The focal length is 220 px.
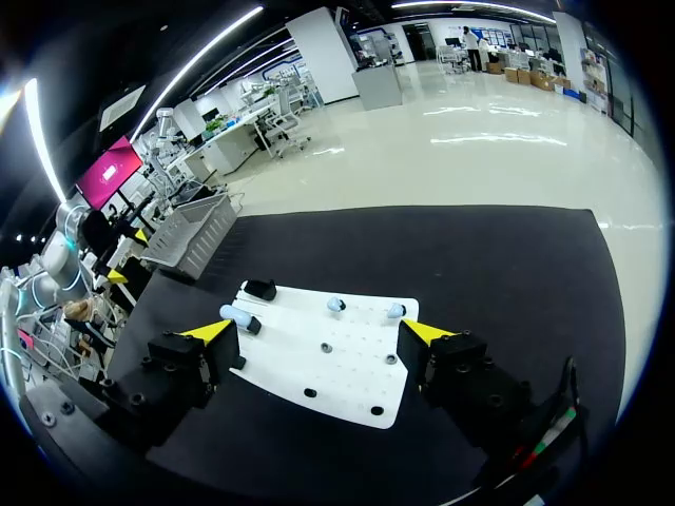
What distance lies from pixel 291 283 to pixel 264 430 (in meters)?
0.233

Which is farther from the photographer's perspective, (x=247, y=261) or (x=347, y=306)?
(x=247, y=261)

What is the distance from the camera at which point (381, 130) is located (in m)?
2.568

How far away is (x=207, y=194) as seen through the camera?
6.715 feet

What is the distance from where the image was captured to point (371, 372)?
215 mm

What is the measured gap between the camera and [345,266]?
0.338 m

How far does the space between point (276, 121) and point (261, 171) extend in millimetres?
864

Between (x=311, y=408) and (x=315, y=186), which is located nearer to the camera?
(x=311, y=408)

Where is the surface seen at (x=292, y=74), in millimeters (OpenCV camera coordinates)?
(-871, -4682, 4711)

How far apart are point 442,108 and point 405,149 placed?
1509 mm

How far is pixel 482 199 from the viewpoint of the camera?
1245 millimetres

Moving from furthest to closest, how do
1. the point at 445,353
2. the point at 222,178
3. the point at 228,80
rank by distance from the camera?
the point at 228,80 → the point at 222,178 → the point at 445,353

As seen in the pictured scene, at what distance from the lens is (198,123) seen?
198.49 inches

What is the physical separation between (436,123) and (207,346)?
9.872ft

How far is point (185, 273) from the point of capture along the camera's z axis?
45.2 cm

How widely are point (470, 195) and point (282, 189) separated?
6.118 feet

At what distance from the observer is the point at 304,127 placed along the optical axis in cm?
390.5

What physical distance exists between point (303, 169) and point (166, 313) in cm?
237.1

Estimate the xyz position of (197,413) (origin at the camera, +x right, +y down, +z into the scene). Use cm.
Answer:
(-20.4, 27.0, 23.7)

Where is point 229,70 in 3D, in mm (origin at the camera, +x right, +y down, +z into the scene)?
(-2739, -5069, 4479)

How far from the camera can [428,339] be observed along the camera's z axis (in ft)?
0.248

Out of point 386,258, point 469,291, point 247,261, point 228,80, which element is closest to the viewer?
point 469,291

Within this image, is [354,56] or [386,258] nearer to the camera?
[386,258]
